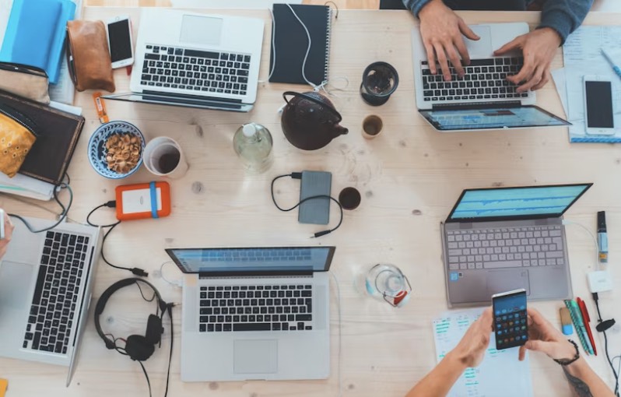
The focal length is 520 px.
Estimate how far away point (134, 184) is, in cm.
131.7
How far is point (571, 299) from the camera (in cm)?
129.7
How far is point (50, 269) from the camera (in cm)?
123.6
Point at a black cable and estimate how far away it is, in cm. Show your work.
Pixel: (304, 200)
Edges: (272, 179), (340, 225)
Size in pixels = sqrt((340 - 272)^2 + (225 - 179)^2) = 82 px
Real size ≈ 20.7 cm
Depth = focal length * real size / size in pixels = 520 * 20.7 / 82 = 131.3 cm
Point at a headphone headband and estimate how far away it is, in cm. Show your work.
Pixel: (110, 293)
Edges: (95, 324), (149, 282)
Size in pixels = sqrt((149 - 95)^2 + (324 - 282)^2) = 68 px
Real size ≈ 16.5 cm
Depth = focal length * real size / size in pixels = 520 * 16.5 / 68 = 126.2 cm
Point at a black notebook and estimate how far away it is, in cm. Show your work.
Pixel: (299, 43)
Edges: (296, 83), (304, 5)
Size in pixels = sqrt((304 - 296)^2 + (83 - 5)^2) = 78 px
Real size ≈ 20.7 cm
Depth = focal length * real size / size in pixels = 520 * 20.7 / 78 = 138.0 cm
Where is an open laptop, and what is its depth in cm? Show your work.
Pixel: (254, 314)
Edges: (183, 315), (328, 310)
Size in pixels = sqrt((328 - 183)^2 + (315 - 310)^2) = 145 px
Real size ≈ 34.7 cm
Depth = focal length * real size / size in pixels = 520 * 34.7 / 145 = 124.4 cm
